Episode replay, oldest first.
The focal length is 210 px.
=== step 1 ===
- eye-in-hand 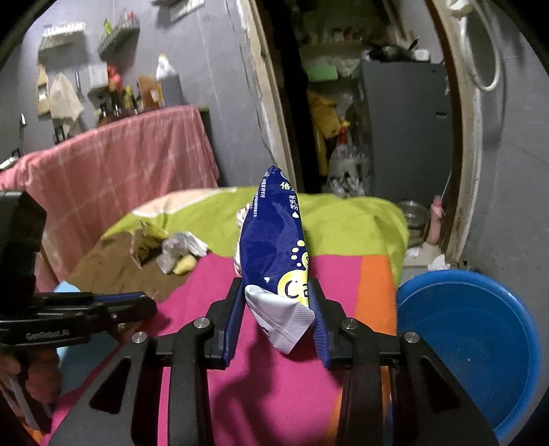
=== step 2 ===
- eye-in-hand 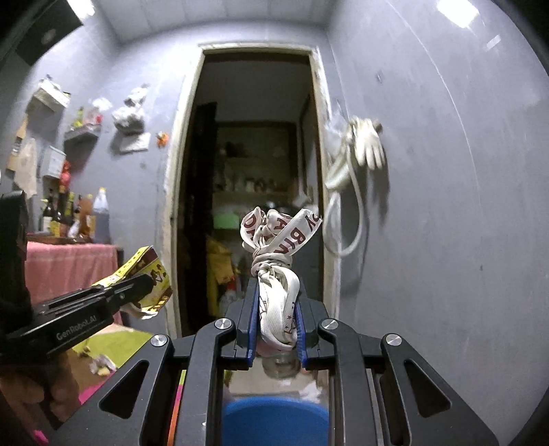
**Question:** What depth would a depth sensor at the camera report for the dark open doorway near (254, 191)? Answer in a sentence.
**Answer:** From the viewpoint of this photo, the dark open doorway near (254, 191) is 215.7 cm away.

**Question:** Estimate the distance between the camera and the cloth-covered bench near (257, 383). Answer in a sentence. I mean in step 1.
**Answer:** From the lens, the cloth-covered bench near (257, 383) is about 10.0 cm away.

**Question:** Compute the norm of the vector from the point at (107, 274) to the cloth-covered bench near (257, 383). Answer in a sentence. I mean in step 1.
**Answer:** The vector from the point at (107, 274) to the cloth-covered bench near (257, 383) has a length of 26.3 cm.

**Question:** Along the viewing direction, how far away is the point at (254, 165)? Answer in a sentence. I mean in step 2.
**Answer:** The camera is separated from the point at (254, 165) by 217.9 cm.

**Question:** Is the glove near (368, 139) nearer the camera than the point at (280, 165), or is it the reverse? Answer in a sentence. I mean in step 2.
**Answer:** Of the point at (280, 165) and the glove near (368, 139), the one nearer the lens is the glove near (368, 139).

